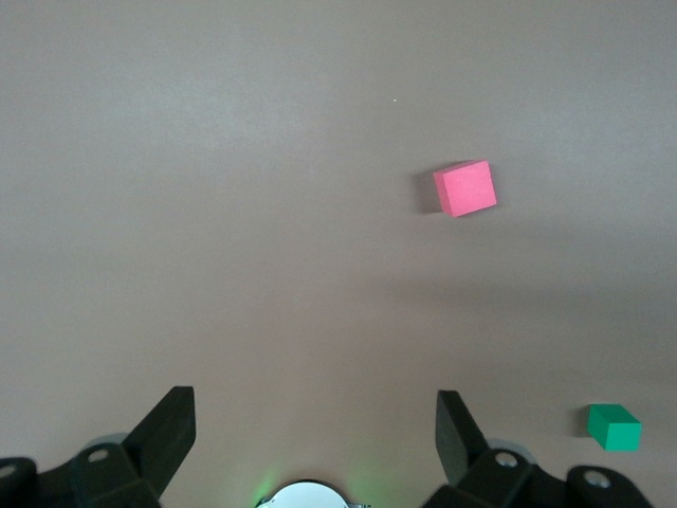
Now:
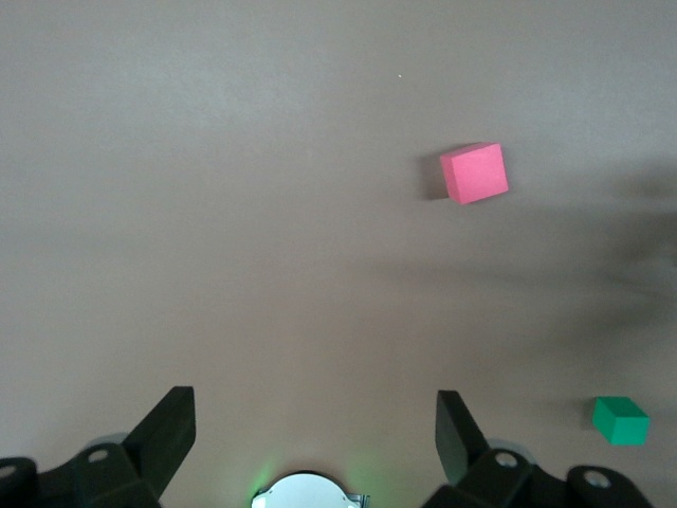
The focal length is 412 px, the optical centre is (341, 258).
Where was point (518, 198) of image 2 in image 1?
[508, 212]
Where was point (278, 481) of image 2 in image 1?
[280, 489]
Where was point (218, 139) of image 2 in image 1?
[226, 158]
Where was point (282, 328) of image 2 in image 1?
[285, 337]
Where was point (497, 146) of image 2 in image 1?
[485, 163]
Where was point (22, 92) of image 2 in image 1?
[47, 117]
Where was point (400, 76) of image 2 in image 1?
[395, 100]
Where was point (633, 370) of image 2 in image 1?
[623, 378]
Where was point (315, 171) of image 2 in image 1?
[317, 188]
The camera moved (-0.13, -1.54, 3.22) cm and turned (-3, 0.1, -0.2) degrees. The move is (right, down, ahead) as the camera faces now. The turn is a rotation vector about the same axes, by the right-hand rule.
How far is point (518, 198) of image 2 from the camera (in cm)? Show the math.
Same point in image 1: (508, 212)
Lens distortion: small
Corrected for the turn = (508, 212) rotated by (3, -0.1, 0.2) degrees = (509, 191)
Parallax in x = 509 - 518 = -9 px, too small to triangulate
Estimated depth ~ 56.0 cm
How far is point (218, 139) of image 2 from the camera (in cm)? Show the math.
Same point in image 1: (226, 158)
Lens distortion: small
Corrected for the turn = (226, 158) rotated by (3, -0.1, 0.2) degrees = (224, 134)
Parallax in x = 224 - 218 = 6 px, too small to triangulate
Estimated depth ~ 54.2 cm
